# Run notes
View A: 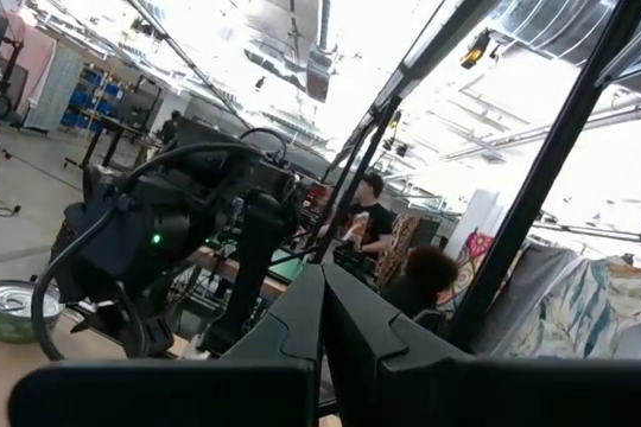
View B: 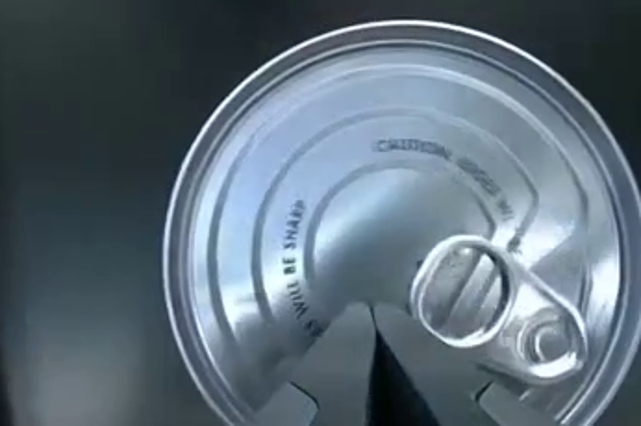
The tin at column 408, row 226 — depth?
Around 4.5 inches.
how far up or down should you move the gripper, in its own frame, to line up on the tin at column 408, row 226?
Jog 0.7 inches up.
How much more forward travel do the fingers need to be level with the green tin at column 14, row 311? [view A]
9.9 inches or so.
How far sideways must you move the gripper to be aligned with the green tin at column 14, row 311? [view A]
Roughly 12.1 inches to the left.
